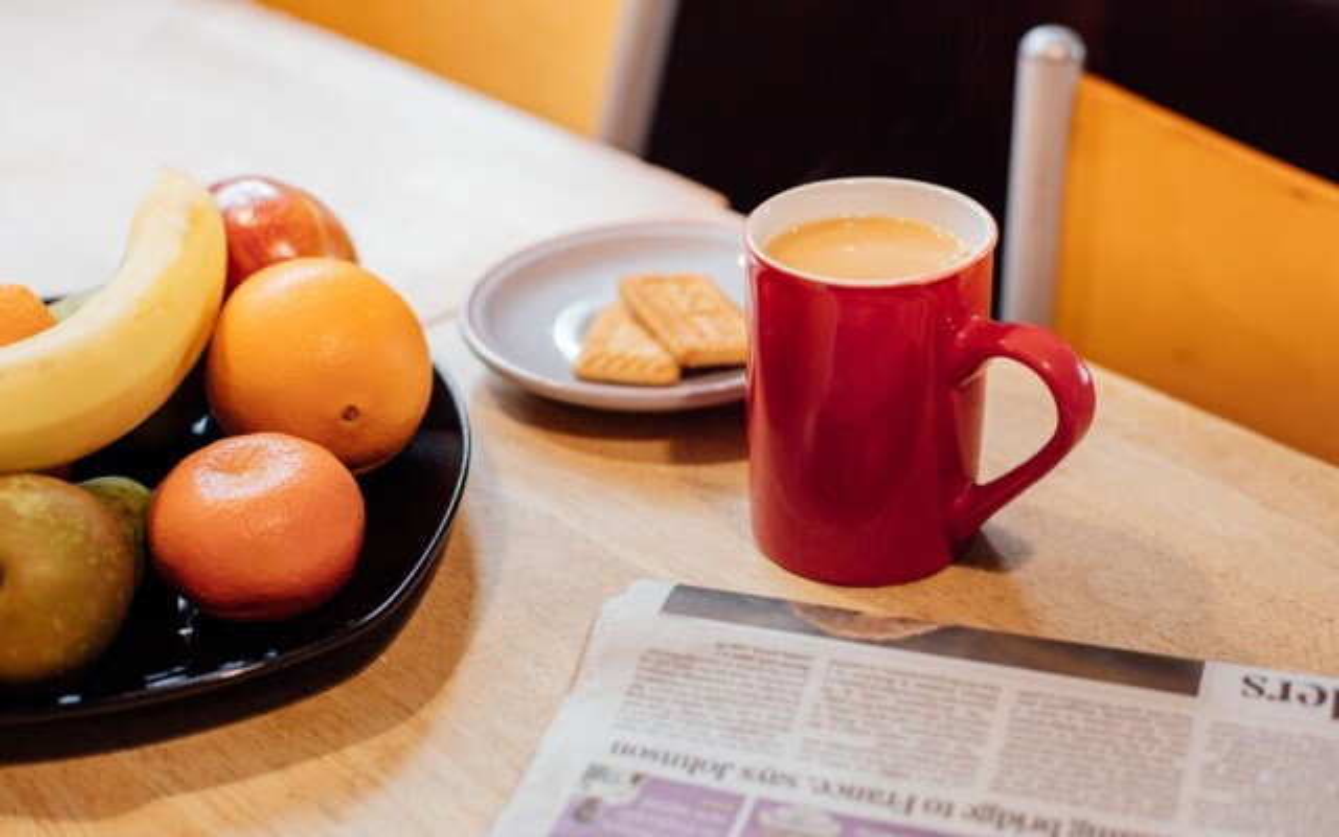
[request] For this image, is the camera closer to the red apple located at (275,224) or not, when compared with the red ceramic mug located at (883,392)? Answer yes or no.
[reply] No.
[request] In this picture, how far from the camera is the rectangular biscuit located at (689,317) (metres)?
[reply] Approx. 0.927m.
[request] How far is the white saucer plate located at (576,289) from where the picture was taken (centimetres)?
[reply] Approx. 99.1cm.
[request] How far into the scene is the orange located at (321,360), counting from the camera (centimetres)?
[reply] Approx. 80.8cm.
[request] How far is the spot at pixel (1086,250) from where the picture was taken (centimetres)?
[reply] Approx. 105.3cm.
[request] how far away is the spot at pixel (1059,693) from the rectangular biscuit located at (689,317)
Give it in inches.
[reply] Approx. 9.8in.
